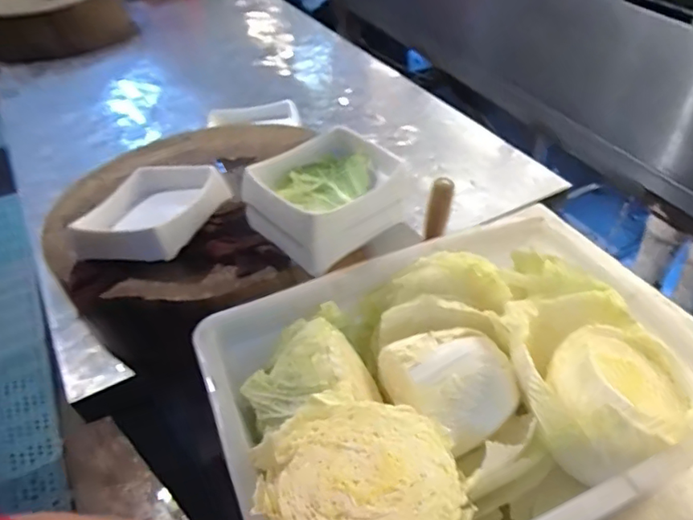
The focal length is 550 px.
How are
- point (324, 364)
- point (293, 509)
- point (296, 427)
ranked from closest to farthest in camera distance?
1. point (293, 509)
2. point (296, 427)
3. point (324, 364)

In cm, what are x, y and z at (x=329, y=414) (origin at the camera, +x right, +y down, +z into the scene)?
(-1.3, 12.1, 41.9)

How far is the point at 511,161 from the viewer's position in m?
1.035

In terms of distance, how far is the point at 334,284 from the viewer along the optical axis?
57.3 cm

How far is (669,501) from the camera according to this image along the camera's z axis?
533 millimetres

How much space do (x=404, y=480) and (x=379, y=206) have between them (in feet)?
1.072

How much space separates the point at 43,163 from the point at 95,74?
12.99 inches

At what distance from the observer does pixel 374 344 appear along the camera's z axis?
1.904 ft

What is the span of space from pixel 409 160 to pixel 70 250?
1.959 ft

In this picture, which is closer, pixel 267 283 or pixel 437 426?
pixel 437 426

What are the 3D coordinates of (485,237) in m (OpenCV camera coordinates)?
(0.163, -0.025, 0.630)

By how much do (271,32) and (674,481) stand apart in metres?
1.388

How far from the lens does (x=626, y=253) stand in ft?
5.147

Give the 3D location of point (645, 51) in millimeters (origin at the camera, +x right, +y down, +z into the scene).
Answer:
(805, -555, 1456)

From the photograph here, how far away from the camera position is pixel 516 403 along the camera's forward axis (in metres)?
0.489

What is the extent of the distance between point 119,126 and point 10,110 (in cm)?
30.7

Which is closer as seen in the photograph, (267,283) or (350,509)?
(350,509)

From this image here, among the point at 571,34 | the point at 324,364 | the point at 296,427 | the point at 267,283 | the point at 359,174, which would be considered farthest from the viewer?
the point at 571,34

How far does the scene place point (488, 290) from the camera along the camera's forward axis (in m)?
0.557

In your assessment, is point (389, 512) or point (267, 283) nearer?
point (389, 512)

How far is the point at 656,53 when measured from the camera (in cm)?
146.1

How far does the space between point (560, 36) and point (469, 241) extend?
111.7 centimetres

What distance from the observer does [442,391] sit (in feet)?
1.538
